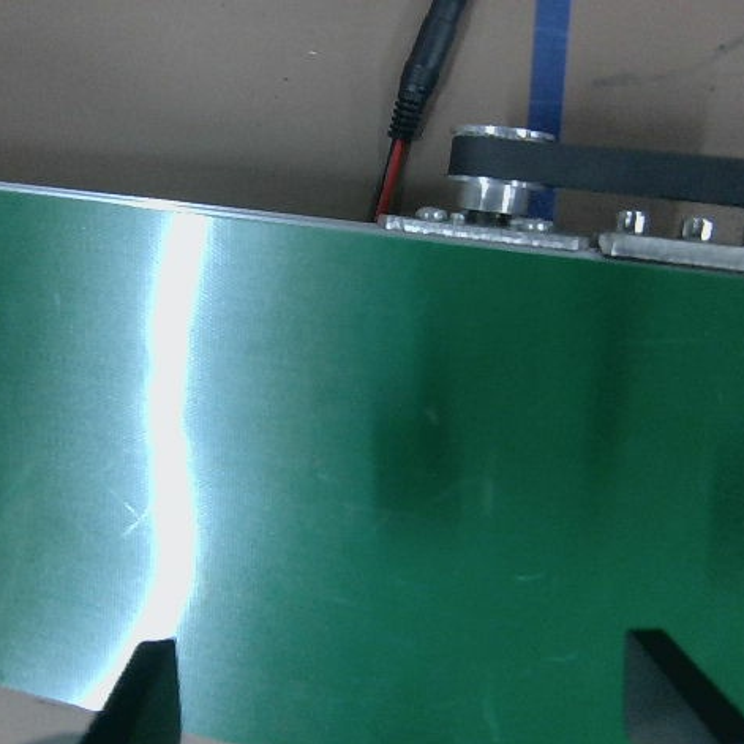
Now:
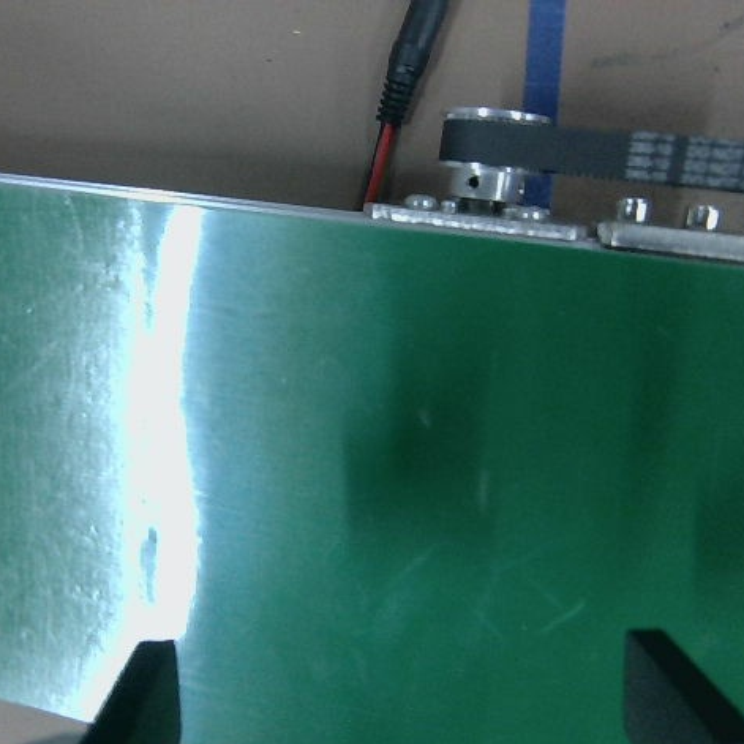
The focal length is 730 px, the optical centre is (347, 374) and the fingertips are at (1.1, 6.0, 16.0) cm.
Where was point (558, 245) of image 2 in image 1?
[561, 255]
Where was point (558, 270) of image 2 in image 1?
[561, 278]
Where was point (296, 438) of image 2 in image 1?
[307, 435]
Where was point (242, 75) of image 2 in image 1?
[258, 93]
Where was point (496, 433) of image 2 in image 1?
[502, 432]
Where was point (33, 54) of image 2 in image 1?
[57, 73]
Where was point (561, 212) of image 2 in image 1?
[564, 224]
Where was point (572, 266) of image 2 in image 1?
[575, 274]
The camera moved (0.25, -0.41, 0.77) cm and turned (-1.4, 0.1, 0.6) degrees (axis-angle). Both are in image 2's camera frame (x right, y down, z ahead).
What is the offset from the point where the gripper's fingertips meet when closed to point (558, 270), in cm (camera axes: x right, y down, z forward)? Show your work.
Same point in image 1: (561, 278)
Lens distortion: small, but the parallax is too slight for a reliable depth
Depth ≈ 15.8 cm
Right of the camera = (x - centre x) * depth / focal length = (558 - 347) * 15.8 / 730 = 4.6 cm
Down from the camera = (y - centre y) * depth / focal length = (270 - 374) * 15.8 / 730 = -2.3 cm
From the fingertips = (right, down, depth) - fingertips = (4.6, -2.3, 15.8) - (1.1, 6.0, 16.0) = (3.5, -8.3, -0.2) cm
Between the fingers? no
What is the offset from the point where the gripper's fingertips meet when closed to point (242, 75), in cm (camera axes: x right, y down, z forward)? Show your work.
Same point in image 1: (258, 93)
Lens distortion: small
Corrected for the turn = (258, 93) rotated by (1.4, -0.1, -0.6) degrees = (253, 73)
Shift in x = 253 - 242 = 11 px
Pixels from centre = 253 - 347 = -94 px
Depth = (focal length * move right - pixels from centre * move ahead) / shift = (730 * 0.25 - (-94) * 0.77) / 11 = (182.5 - (-72.38)) / 11 = 254.88 / 11 = 23.2 cm
Right of the camera = (x - centre x) * depth / focal length = (242 - 347) * 23.2 / 730 = -3.3 cm
Down from the camera = (y - centre y) * depth / focal length = (75 - 374) * 23.2 / 730 = -9.5 cm
From the fingertips = (right, down, depth) - fingertips = (-3.3, -9.5, 23.2) - (1.1, 6.0, 16.0) = (-4.4, -15.5, 7.2) cm
Between the fingers? no
